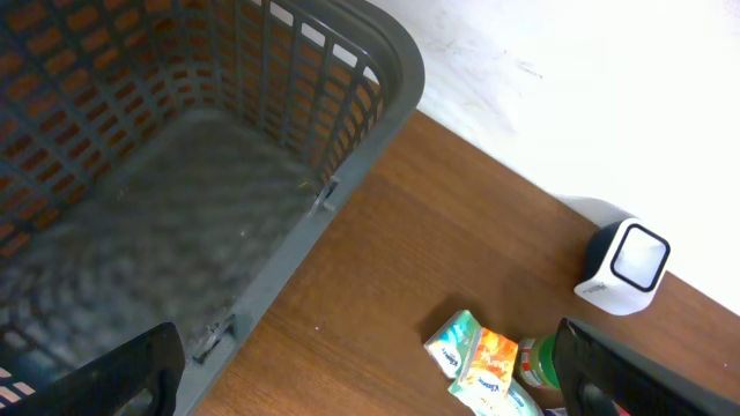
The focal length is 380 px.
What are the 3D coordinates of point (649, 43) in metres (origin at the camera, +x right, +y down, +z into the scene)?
(0.297, -0.177, 0.397)

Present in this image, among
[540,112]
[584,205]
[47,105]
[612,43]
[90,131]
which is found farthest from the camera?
[584,205]

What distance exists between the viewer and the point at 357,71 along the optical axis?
0.34 m

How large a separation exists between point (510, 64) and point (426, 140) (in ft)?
0.58

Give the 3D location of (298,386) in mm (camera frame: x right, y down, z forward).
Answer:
(-86, 210, 443)

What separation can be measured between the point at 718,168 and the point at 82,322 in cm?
76.0

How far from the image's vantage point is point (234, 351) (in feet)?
0.64

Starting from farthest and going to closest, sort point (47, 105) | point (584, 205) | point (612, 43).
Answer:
point (584, 205), point (612, 43), point (47, 105)

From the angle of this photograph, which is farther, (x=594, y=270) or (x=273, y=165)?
(x=594, y=270)

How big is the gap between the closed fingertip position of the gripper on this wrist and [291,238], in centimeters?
13.9

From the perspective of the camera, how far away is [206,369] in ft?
0.61

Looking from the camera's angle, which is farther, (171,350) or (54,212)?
(54,212)

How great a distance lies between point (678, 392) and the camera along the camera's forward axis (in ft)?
0.20

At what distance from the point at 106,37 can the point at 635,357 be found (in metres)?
0.44

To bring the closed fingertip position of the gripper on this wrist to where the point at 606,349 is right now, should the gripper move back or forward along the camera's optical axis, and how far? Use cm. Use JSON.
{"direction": "back", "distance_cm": 2.0}

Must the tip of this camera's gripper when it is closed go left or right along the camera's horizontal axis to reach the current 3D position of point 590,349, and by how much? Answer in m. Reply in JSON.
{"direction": "right", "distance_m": 0.047}

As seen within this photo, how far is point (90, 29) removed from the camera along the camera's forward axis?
32.7 cm

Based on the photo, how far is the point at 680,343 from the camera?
59.2 cm

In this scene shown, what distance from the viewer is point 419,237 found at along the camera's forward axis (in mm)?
554

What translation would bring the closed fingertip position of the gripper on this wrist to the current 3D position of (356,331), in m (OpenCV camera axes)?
(-0.018, 0.123, 0.387)

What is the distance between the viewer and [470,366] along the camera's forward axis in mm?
451

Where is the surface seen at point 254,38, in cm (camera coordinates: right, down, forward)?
(-12.2, -17.8, 39.0)

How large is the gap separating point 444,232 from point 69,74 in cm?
47.4

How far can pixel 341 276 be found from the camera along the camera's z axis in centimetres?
50.5

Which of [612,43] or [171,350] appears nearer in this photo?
[171,350]

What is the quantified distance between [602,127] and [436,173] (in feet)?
0.78

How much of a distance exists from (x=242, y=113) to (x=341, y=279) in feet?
0.84
